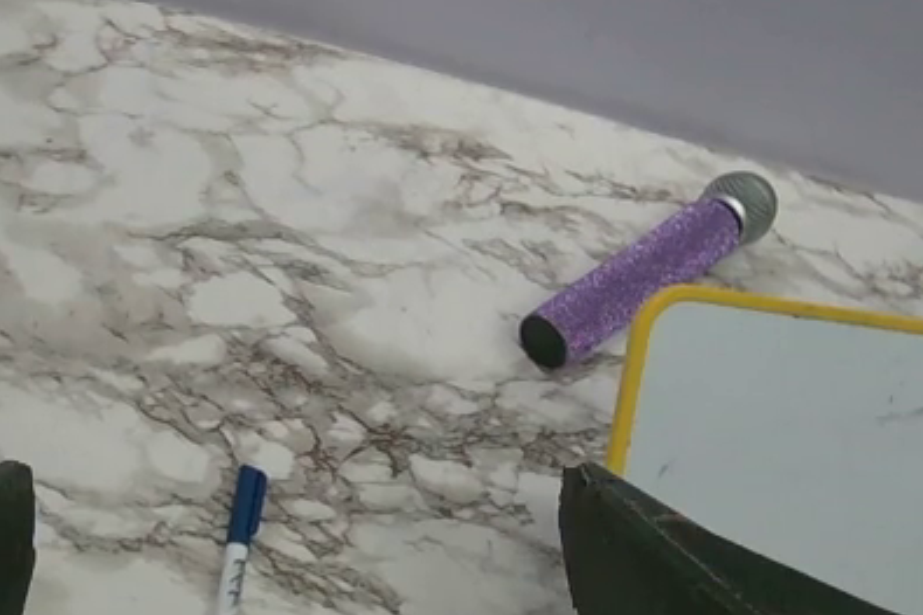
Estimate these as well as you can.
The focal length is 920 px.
In a horizontally flipped copy of this photo, which side of the blue marker cap at 251,487 would the small cap at 543,340 be on: right or left?
Answer: left
Sweeping a vertical line from the image's left edge toward its right, would it reach the small cap at 543,340 before the blue marker cap at 251,487?
Answer: no
Which side of the photo, bottom or top, should a crop start from so that the blue marker cap at 251,487 disappears before the small cap at 543,340?
Answer: bottom
